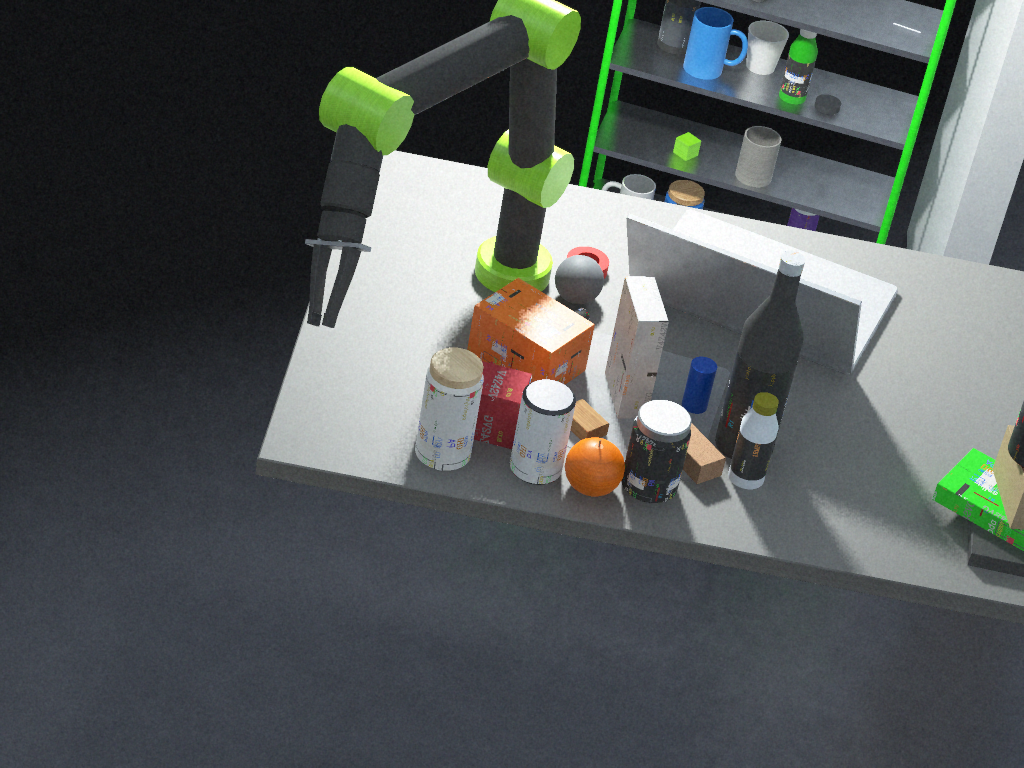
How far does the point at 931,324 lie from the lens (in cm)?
342.0

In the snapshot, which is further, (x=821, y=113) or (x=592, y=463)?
(x=821, y=113)

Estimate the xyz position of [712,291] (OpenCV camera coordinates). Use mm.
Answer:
(266, -123, 3270)

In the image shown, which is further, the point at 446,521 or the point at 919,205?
the point at 919,205

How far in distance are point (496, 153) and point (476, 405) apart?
408mm

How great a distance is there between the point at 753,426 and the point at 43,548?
135.2cm

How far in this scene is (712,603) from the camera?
13.120 ft

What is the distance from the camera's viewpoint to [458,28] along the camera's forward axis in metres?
5.240

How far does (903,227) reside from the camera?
489.9cm

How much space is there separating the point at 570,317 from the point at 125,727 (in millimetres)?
978

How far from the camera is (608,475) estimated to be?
3008mm

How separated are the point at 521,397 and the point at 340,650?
2.925 ft

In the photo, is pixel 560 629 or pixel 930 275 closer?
pixel 930 275

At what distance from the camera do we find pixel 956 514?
311.8 centimetres

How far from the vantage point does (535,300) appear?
3.206 m

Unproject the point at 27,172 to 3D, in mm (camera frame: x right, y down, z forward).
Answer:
(-912, -398, 4637)

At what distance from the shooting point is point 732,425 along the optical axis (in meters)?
3.112
